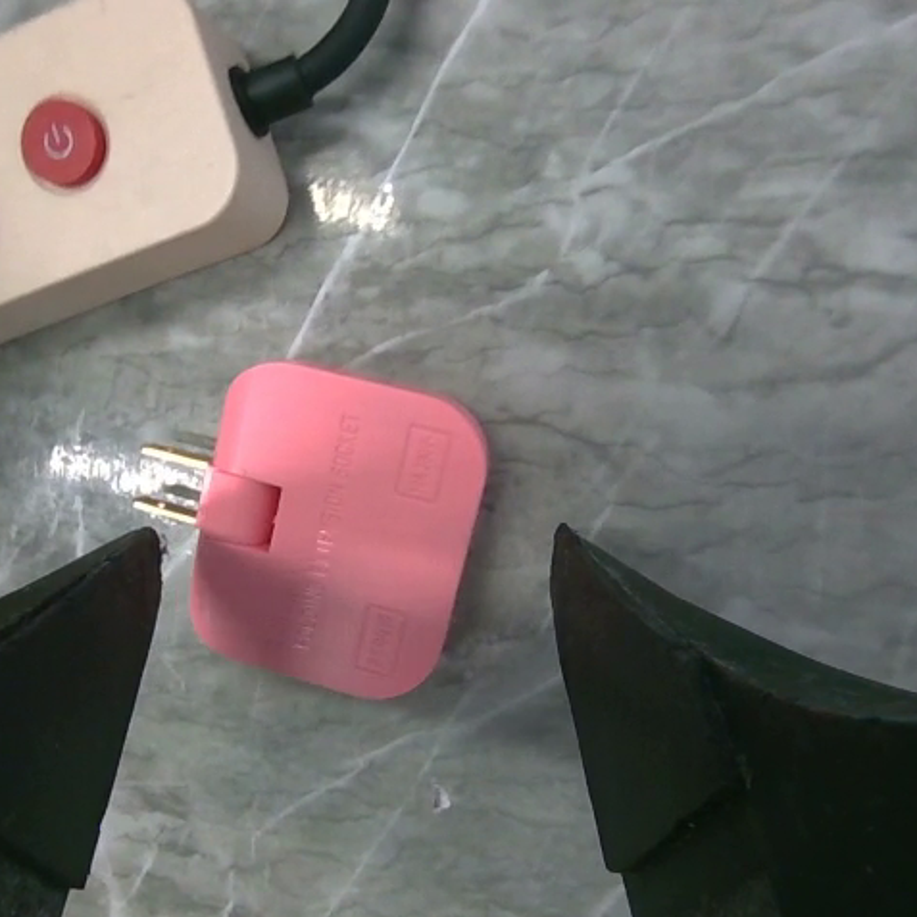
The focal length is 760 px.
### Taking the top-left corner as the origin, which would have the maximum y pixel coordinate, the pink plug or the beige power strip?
the pink plug

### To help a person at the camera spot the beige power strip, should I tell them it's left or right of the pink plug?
left

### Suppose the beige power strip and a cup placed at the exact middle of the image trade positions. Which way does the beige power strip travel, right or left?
right

